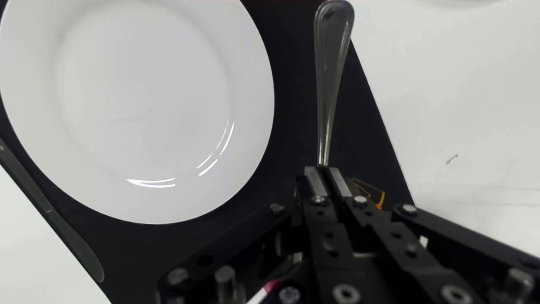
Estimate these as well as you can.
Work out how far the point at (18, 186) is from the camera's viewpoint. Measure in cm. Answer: 31.3 centimeters
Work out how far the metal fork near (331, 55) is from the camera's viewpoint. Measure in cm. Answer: 14.9 centimeters
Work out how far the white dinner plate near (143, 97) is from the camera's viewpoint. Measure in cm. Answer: 26.7 centimeters
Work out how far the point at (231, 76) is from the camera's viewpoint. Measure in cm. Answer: 25.1 centimeters
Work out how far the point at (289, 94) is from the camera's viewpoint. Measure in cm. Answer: 26.4 centimeters
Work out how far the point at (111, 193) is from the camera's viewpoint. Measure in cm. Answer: 28.9 centimeters
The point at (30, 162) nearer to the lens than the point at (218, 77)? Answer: No
